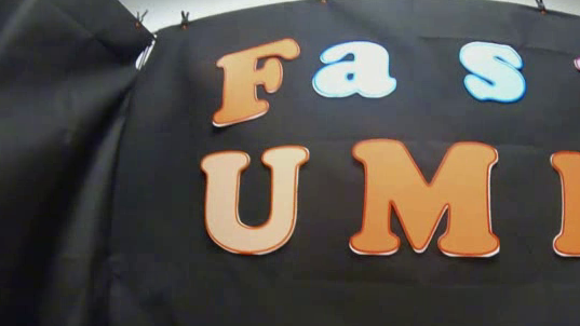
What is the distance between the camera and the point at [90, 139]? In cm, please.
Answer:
95 centimeters
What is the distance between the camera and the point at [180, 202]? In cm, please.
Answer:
93 centimeters
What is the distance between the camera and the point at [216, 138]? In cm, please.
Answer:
98 centimeters
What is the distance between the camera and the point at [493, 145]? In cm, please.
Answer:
76 centimeters
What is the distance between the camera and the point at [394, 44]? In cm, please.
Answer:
97 centimeters
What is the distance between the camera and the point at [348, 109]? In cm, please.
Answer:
90 centimeters
